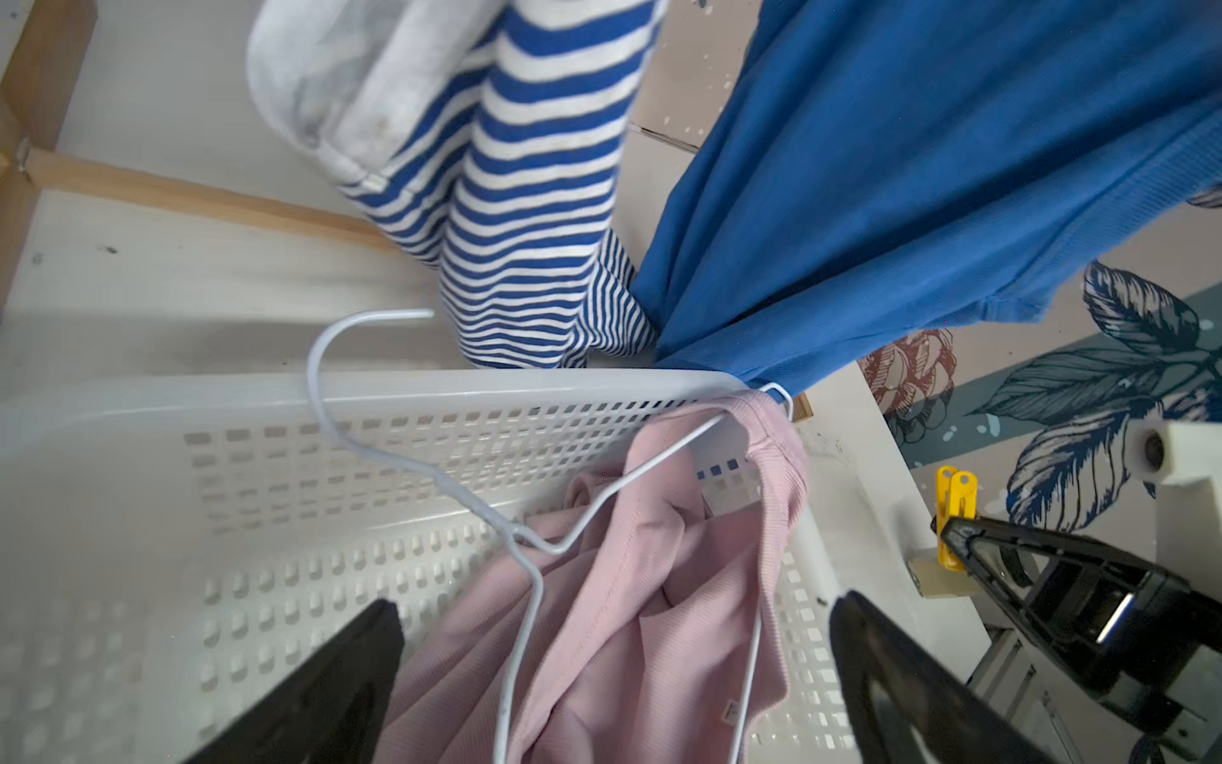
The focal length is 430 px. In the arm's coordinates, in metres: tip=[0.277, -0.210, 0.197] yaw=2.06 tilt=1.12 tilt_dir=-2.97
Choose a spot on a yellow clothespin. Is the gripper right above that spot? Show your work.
Yellow clothespin: at (956, 484)
Going straight down, the gripper lands at: (426, 639)
Error right in the picture ≈ 0.263 m
Error up in the picture ≈ 0.077 m
Picture right, in the arm's axes = (cos(yaw), sin(yaw)) = (cos(2.06), sin(2.06)) = (-0.470, 0.883)
Picture up, in the arm's axes = (-sin(yaw), cos(yaw)) = (-0.883, -0.470)
Move = error right × picture right + error up × picture up = 0.263 × (-0.470, 0.883) + 0.077 × (-0.883, -0.470) = (-0.192, 0.196) m
Target = tip + move = (0.277, -0.210) + (-0.192, 0.196) = (0.085, -0.014) m
Distance to move = √((-0.192)² + 0.196²) = 0.274 m
Lined up (within 0.02 m)? 0.274 ≥ 0.02, so no
